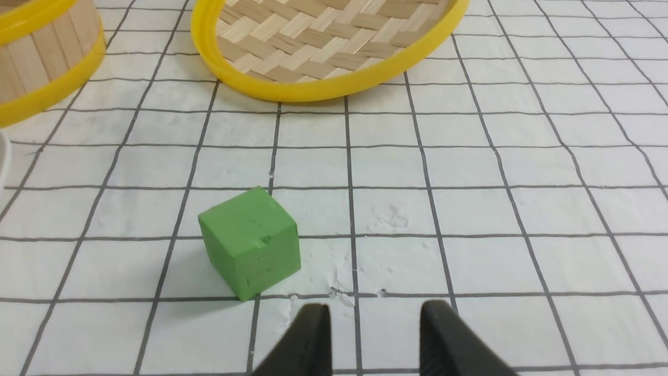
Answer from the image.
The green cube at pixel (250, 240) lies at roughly 10 in from the camera.
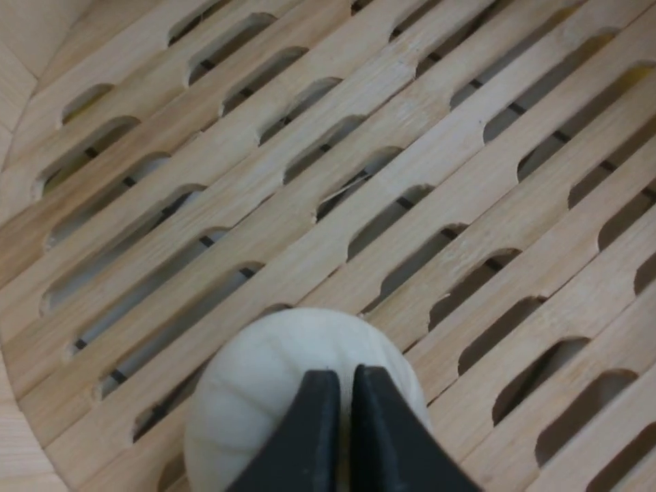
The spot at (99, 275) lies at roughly 7 in from the camera.
